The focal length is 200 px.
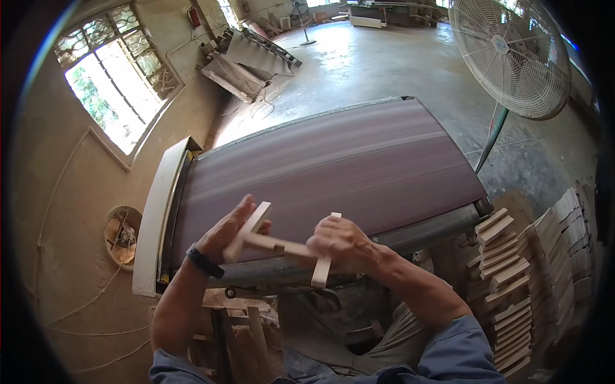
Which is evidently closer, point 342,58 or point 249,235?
point 249,235

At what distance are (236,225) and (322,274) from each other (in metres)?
0.150

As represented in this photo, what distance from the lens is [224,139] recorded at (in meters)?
2.287

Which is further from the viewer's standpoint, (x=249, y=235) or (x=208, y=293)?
(x=208, y=293)

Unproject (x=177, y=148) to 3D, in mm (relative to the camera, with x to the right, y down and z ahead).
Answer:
(-637, -224, 757)

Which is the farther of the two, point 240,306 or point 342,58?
point 342,58

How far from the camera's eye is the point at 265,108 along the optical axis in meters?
2.428

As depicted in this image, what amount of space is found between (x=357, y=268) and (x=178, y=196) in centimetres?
69.1

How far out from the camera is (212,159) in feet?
2.278

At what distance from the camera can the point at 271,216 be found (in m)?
0.503

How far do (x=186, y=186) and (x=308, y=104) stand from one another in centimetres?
198.5

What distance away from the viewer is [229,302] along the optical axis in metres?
1.155

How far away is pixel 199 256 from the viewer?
0.252 m

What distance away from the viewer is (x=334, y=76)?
258.1cm

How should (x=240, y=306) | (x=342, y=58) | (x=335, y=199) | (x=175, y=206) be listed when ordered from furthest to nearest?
(x=342, y=58) → (x=240, y=306) → (x=175, y=206) → (x=335, y=199)

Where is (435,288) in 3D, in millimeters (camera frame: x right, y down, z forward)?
(200, 150, 244)

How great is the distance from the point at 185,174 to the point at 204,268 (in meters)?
0.594

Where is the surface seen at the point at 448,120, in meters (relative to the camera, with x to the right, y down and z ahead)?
(1.609, -0.888, 1.770)

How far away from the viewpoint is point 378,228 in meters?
0.423

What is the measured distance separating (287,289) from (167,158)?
0.786m

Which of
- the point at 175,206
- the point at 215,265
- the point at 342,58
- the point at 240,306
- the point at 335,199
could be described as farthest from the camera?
the point at 342,58

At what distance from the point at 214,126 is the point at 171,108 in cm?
88.8

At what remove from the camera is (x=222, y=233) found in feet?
0.899
